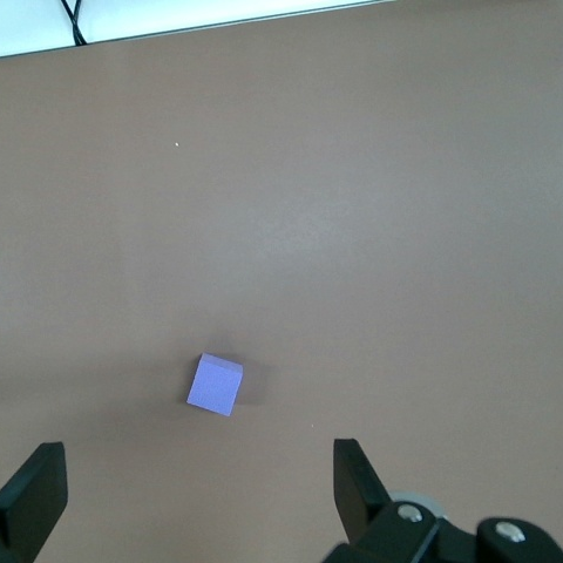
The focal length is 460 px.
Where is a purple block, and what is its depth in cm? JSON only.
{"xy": [218, 378], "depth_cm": 59.9}
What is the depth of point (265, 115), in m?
0.649
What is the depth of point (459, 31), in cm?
64.1
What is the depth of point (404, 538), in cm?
9.5
